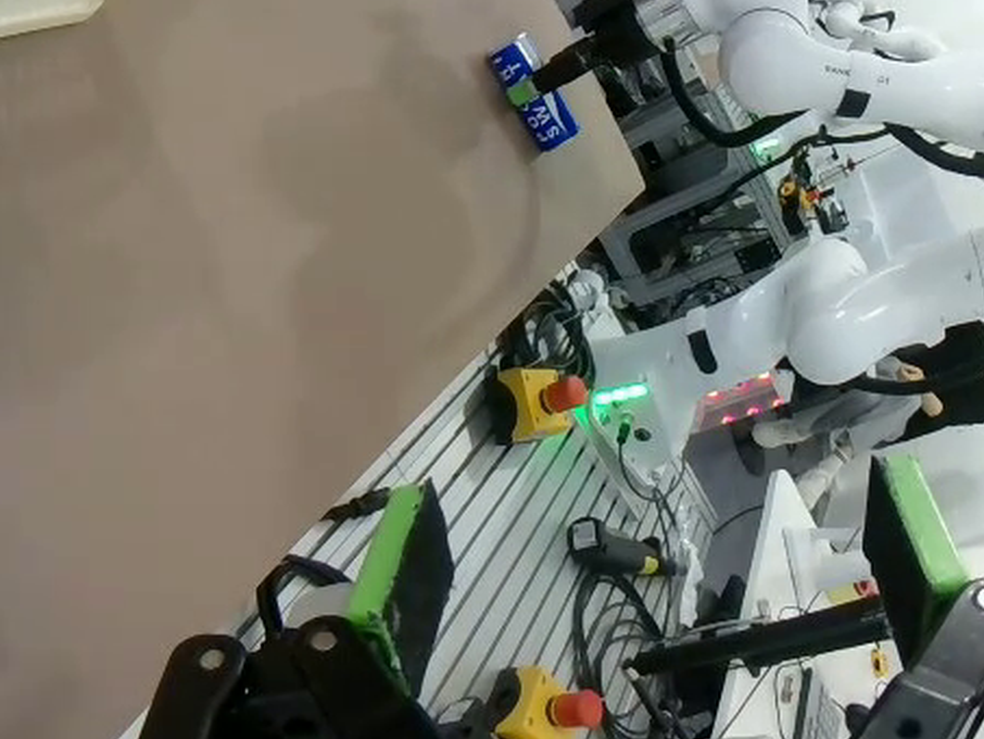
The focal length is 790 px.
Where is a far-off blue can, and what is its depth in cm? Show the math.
Position in the image: (550, 120)
Opposite edges: (506, 47), (561, 144)
Apparent size = √((561 - 506)² + (144 - 47)²) = 112 px
True size ≈ 12.8 cm
Depth = focal length × true size / apparent size = 790 × 12.8 / 112 = 90.3 cm
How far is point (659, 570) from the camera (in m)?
1.028
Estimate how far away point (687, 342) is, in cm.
100.9
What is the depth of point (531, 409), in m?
0.854
